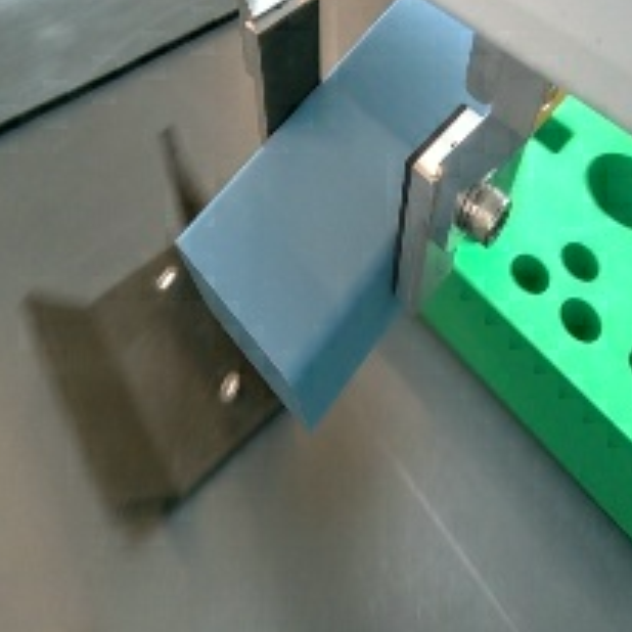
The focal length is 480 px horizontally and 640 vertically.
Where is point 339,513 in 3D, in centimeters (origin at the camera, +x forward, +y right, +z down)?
(25.6, 1.2, 7.9)

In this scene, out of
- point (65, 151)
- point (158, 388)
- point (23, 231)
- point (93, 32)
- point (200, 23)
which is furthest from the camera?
point (200, 23)

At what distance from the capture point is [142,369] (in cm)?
28.6

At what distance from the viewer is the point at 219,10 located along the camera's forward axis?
0.450 metres

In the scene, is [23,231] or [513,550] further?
[23,231]

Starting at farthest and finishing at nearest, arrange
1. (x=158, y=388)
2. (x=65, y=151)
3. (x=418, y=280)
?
1. (x=65, y=151)
2. (x=158, y=388)
3. (x=418, y=280)

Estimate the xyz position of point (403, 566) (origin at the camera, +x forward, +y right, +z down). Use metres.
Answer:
(0.245, 0.045, 0.096)

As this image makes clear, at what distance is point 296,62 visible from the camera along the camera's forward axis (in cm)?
15.1

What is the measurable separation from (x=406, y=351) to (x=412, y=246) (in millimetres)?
177

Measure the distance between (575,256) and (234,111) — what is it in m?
0.274

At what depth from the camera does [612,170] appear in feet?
1.032

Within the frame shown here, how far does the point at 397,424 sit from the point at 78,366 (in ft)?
0.589

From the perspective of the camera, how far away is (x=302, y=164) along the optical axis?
14.5 cm

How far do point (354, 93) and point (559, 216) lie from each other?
0.187 m

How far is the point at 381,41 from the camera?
0.159 meters

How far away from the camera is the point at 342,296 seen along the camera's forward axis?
129 millimetres

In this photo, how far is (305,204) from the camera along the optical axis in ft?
0.460

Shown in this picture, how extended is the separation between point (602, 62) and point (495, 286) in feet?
0.679

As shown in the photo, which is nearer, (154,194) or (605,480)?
(605,480)

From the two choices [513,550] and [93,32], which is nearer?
[513,550]

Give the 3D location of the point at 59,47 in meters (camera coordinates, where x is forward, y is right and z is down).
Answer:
(0.396, -0.213, -0.168)

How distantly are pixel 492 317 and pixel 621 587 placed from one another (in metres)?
0.120

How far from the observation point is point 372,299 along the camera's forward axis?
0.139 meters
